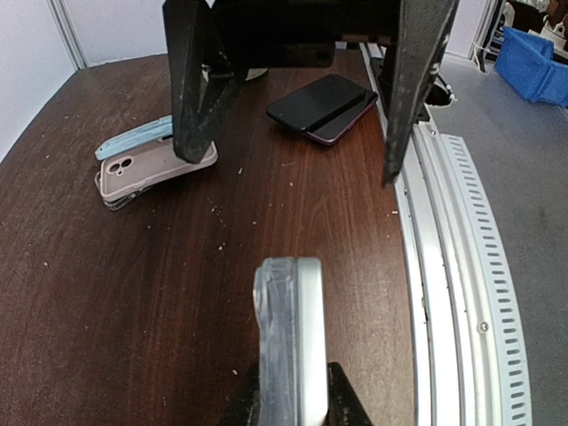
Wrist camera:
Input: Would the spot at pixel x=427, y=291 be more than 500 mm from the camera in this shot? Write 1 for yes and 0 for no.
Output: 0
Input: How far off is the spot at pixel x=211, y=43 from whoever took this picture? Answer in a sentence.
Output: The distance between the lens and the spot at pixel x=211, y=43 is 121 mm.
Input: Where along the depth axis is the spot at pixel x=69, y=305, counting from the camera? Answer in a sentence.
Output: From the lens, the spot at pixel x=69, y=305 is about 251 mm away.
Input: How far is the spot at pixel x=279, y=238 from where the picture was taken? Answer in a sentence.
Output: The distance between the camera and the spot at pixel x=279, y=238 comes out to 299 mm.
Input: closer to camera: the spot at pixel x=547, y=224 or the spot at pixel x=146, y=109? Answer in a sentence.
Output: Out of the spot at pixel x=547, y=224 and the spot at pixel x=146, y=109, closest to the camera is the spot at pixel x=547, y=224.
